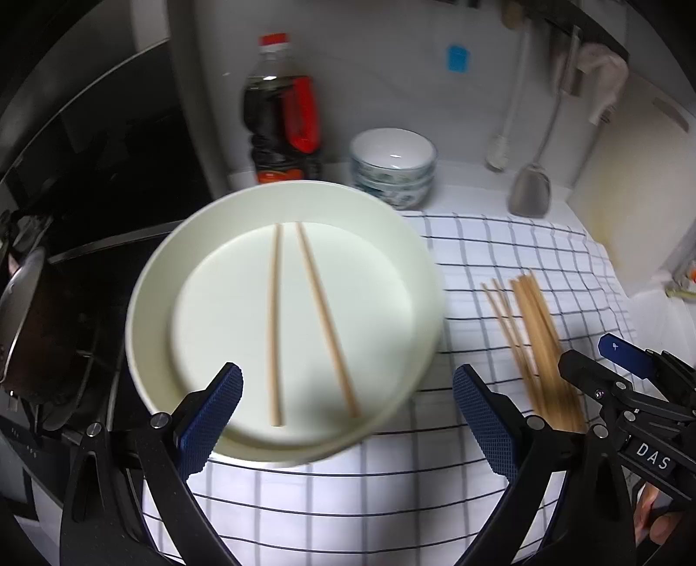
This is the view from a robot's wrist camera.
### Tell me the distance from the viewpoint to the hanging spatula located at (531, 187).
about 34.2 centimeters

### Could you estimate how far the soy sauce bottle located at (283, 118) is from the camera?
about 25.8 centimeters

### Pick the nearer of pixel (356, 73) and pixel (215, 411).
pixel (215, 411)

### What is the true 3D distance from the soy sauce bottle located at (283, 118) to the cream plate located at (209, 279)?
about 20.8 centimeters

